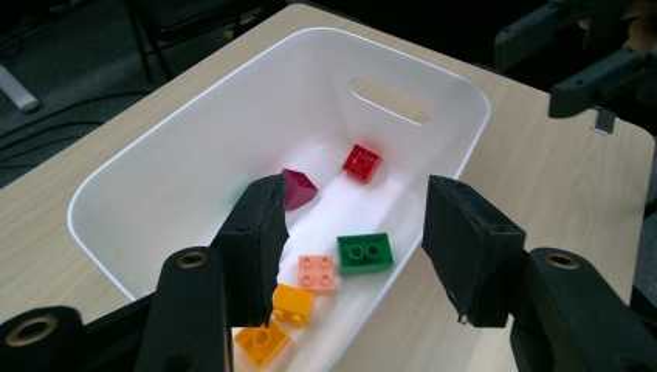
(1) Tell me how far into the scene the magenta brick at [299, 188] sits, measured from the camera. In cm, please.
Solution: 33.4
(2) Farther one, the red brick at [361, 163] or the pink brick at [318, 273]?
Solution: red brick
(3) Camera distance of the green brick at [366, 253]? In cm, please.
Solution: 30.4
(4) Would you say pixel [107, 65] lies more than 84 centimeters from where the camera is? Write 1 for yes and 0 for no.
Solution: 1
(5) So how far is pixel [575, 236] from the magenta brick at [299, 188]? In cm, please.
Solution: 29.2
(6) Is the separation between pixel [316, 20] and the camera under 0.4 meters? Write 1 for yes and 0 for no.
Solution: 0
